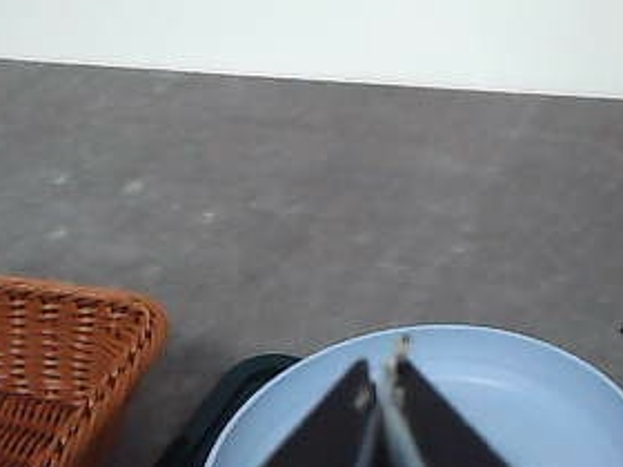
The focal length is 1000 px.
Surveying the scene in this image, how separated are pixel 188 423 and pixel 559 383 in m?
0.185

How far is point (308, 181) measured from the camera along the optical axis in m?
0.717

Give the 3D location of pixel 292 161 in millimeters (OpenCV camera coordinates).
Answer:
(-14, -54, 746)

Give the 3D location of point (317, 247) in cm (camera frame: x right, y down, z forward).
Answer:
(0.4, 0.9, 64.4)

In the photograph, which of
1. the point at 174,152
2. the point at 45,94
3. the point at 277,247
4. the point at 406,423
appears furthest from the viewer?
the point at 45,94

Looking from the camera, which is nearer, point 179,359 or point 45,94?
point 179,359

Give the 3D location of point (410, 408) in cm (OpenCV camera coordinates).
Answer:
(1.1, 2.0, 11.3)

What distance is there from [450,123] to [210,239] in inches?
8.54

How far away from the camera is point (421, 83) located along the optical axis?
2.711 ft

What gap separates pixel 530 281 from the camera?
1.915ft

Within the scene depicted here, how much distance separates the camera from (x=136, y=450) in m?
0.510

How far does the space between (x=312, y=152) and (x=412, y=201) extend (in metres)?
0.110

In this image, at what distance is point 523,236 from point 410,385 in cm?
51.6

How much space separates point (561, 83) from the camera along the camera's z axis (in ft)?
2.547

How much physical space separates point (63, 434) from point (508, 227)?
1.035 ft

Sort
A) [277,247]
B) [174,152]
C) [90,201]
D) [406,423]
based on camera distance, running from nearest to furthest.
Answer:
[406,423], [277,247], [90,201], [174,152]

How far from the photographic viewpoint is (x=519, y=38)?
77.1 cm

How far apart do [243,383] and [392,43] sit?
1.258 feet

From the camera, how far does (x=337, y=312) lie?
0.584 meters

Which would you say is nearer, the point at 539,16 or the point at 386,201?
the point at 386,201

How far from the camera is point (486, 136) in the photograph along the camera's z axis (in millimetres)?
739

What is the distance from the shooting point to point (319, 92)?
2.760 ft

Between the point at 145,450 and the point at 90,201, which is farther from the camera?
the point at 90,201
